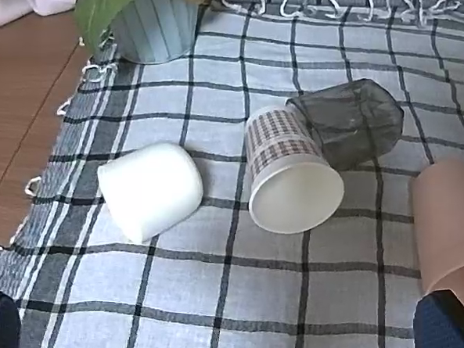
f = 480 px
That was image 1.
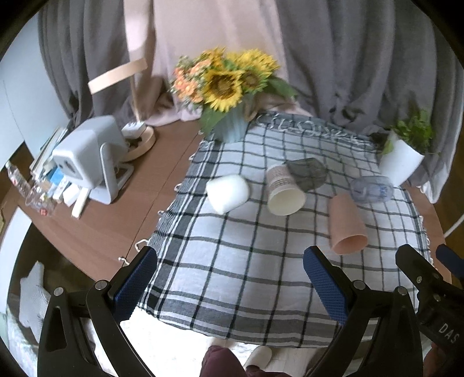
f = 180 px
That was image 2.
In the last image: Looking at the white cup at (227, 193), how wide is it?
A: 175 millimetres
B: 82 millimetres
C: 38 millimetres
B
